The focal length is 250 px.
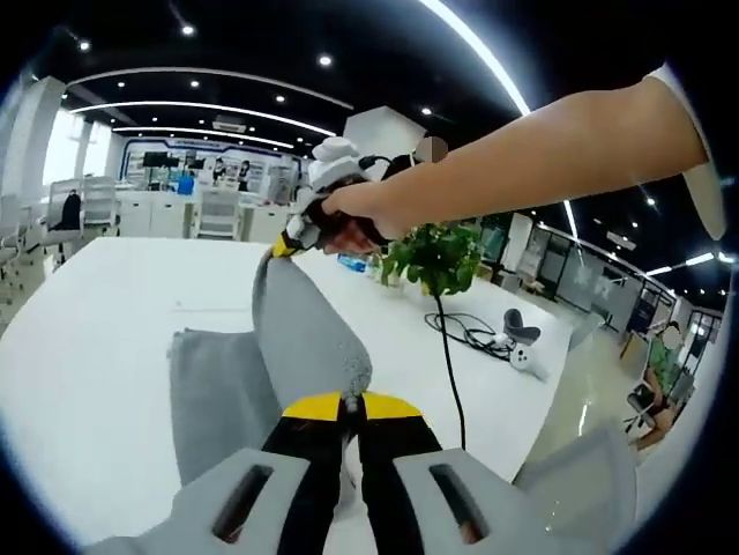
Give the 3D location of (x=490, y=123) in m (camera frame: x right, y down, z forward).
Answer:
(1.891, -2.339, 2.677)

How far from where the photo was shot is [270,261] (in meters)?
0.348

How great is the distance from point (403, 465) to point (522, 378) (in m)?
0.636

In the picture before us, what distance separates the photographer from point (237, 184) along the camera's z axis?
2.871 m

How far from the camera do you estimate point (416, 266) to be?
0.758 meters

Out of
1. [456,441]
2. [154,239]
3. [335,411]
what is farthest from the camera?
[154,239]

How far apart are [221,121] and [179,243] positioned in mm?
6092

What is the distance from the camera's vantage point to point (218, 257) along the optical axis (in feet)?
2.494

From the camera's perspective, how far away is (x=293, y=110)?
154.27 inches

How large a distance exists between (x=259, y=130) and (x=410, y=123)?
413.3 centimetres

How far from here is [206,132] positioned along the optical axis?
176.33 inches

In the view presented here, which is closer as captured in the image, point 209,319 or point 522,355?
point 209,319

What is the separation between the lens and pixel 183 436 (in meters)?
0.183

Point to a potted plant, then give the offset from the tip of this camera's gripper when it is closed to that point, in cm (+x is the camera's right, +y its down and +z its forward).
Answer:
(439, 254), offset (24.5, -13.6, 61.3)

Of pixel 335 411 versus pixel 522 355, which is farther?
pixel 522 355

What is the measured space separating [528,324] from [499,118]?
3131mm

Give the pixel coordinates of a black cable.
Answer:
(449, 360)

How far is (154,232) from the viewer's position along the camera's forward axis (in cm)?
182.1

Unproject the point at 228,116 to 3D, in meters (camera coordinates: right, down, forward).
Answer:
(-3.247, -4.031, 4.279)
